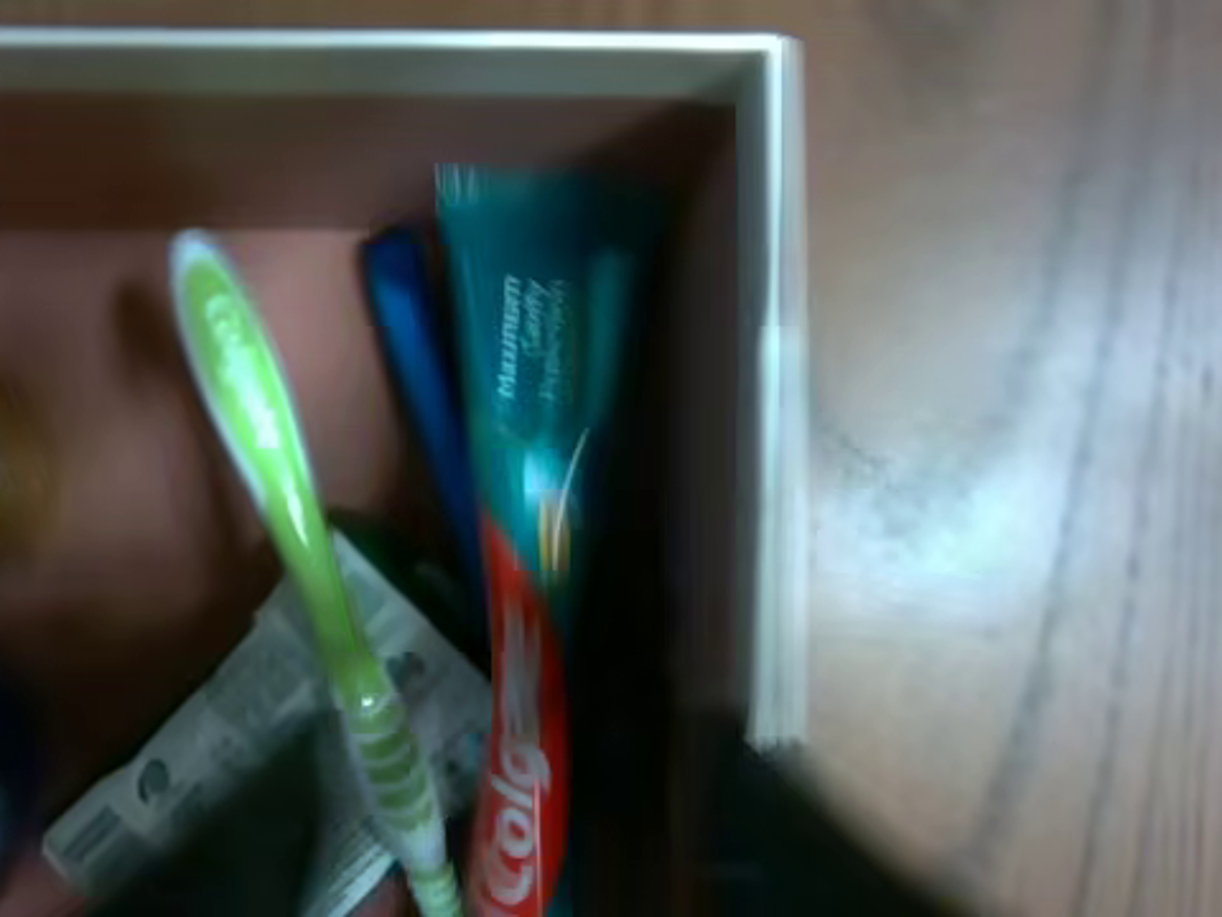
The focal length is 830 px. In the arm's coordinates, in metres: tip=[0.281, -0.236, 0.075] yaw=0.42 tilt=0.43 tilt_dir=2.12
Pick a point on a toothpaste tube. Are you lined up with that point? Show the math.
Toothpaste tube: at (523, 345)
Where the gripper would land: (514, 601)
Offset right in the image ~ 0.002 m
Offset up in the image ~ 0.052 m
Image right, in the arm's axes = (cos(yaw), sin(yaw)) = (cos(0.42), sin(0.42)) = (0.913, 0.408)
Image up, in the arm's axes = (-sin(yaw), cos(yaw)) = (-0.408, 0.913)
Move = offset right * image right + offset up * image up = 0.002 * (0.913, 0.408) + 0.052 * (-0.408, 0.913) = (-0.019, 0.048) m
Target = tip + move = (0.281, -0.236) + (-0.019, 0.048) = (0.262, -0.188) m
Distance to move = sqrt((-0.019)**2 + 0.048**2) = 0.052 m
Lined up (within 0.02 m)? 0.052 >= 0.02, so no
